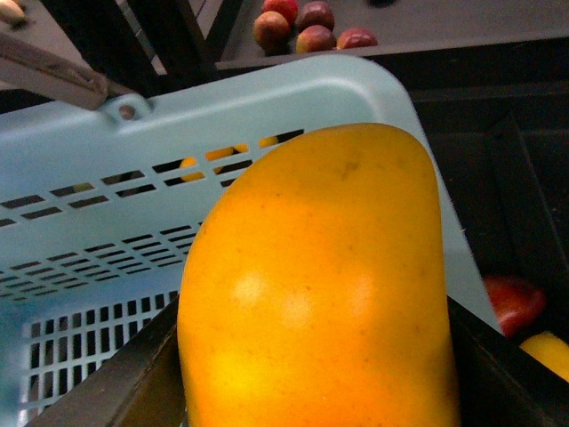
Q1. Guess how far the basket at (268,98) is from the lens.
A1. About 162 millimeters.

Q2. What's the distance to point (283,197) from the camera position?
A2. About 68 millimeters.

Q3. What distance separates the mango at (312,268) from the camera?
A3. About 64 millimeters.

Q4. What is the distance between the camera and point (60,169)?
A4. About 174 millimeters.

